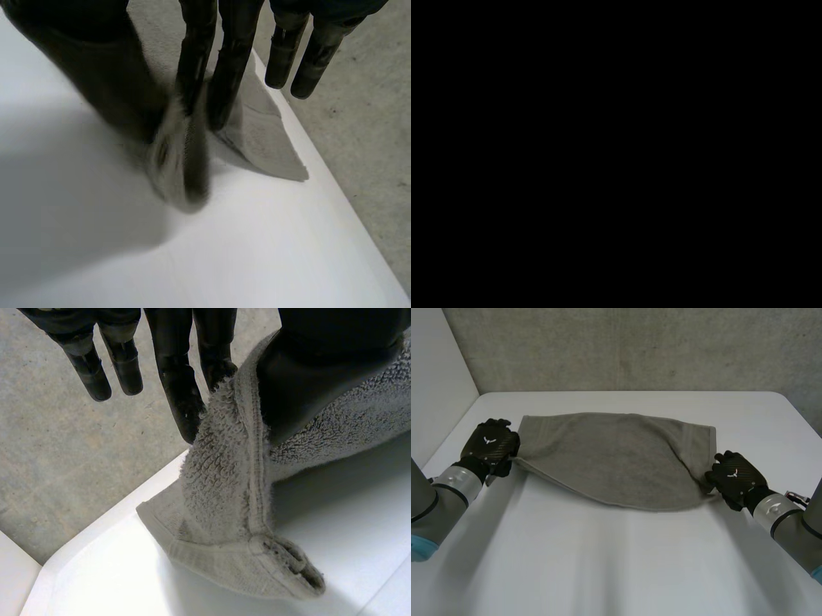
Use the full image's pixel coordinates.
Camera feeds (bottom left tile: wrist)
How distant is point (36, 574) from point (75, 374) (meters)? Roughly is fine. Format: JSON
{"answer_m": 0.42}
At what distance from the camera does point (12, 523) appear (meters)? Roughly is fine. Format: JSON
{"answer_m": 0.53}
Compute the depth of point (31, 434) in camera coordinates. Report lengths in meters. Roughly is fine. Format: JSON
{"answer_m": 0.53}
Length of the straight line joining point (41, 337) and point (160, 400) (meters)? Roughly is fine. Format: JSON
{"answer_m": 0.27}
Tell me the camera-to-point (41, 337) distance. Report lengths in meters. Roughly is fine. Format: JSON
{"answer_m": 0.51}
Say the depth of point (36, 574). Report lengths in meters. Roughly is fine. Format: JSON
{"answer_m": 0.50}
